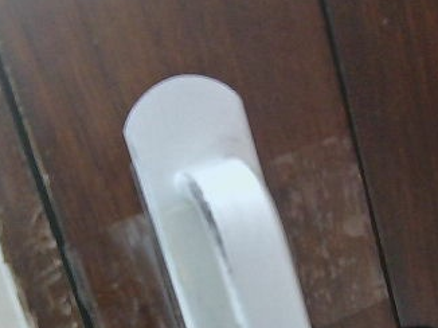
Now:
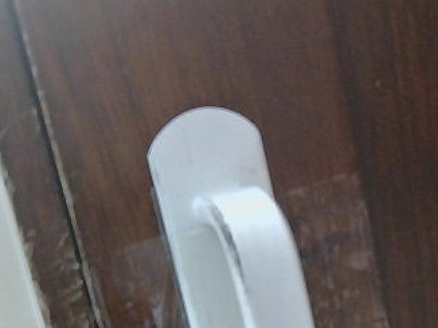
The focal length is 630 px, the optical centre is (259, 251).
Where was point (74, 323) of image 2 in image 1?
[54, 308]
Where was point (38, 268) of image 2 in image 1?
[10, 248]
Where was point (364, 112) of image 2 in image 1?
[370, 55]
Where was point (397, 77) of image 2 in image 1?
[405, 13]
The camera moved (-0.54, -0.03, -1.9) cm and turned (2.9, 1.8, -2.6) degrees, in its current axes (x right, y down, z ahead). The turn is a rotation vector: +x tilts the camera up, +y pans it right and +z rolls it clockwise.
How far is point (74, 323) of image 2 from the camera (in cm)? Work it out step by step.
Same point in image 1: (54, 308)
Lens distortion: small
Corrected for the turn = (54, 308) rotated by (-2.9, -1.8, 2.6) degrees = (28, 331)
Shift in x = 28 − 74 = -46 px
Pixels from centre = 28 − 259 = -231 px
Depth = (focal length × move right − pixels from centre × move ahead) ÷ shift = (630 × (-0.54) − (-231) × (-1.9)) ÷ (-46) = (-340.2 − 438.9) ÷ (-46) = -779.1 ÷ (-46) = 16.9 cm
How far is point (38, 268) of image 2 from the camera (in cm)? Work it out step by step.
Same point in image 1: (10, 248)
Lens distortion: small
Corrected for the turn = (10, 248) rotated by (-2.9, -1.8, 2.6) degrees = (-14, 268)
Shift in x = -14 − 38 = -52 px
Pixels from centre = -14 − 259 = -273 px
Depth = (focal length × move right − pixels from centre × move ahead) ÷ shift = (630 × (-0.54) − (-273) × (-1.9)) ÷ (-52) = (-340.2 − 518.7) ÷ (-52) = -858.9 ÷ (-52) = 16.5 cm
